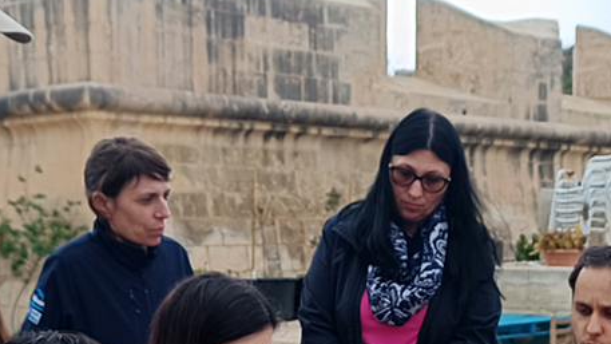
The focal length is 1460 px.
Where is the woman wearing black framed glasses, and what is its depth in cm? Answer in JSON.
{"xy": [401, 331], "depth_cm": 297.8}
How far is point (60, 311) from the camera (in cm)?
307.7
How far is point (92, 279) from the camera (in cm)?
309.6
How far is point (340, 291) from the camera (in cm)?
301.1
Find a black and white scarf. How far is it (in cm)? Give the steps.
Pixel: (409, 271)
Opposite edges: (381, 323), (445, 204)
Size in the image = √((445 - 381)² + (323 - 204)²) = 135 px
Physical size ≈ 27.3 cm
Depth = focal length · physical size / size in the image = 1460 · 27.3 / 135 = 295.2 cm
